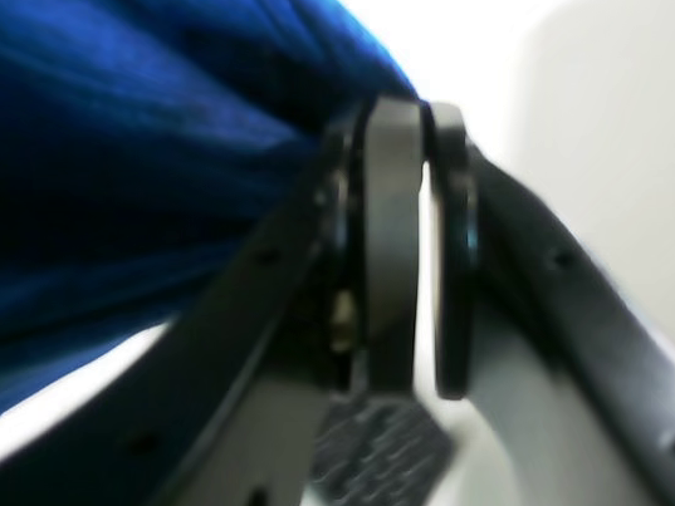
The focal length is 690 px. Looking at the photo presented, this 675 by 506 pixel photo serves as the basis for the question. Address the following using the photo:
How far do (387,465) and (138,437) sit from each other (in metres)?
0.465

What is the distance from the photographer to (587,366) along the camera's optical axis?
0.210ft

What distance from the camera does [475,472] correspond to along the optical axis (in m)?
0.562

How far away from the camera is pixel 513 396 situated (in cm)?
8.4

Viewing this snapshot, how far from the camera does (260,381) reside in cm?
7.1

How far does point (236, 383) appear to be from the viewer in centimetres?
6.7

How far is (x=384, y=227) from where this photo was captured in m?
0.095

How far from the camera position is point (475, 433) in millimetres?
569

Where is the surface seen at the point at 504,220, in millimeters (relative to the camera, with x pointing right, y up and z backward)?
(22, 4, -87)

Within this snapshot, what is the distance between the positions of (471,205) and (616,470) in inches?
1.70

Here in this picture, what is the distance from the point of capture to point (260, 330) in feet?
0.241

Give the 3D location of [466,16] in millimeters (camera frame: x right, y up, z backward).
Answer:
(136, 247, -695)

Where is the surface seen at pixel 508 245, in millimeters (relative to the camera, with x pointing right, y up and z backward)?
(21, 1, -83)

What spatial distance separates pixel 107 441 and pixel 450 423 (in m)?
0.515

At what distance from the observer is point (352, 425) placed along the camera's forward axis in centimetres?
49.2

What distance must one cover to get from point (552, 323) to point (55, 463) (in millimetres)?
47
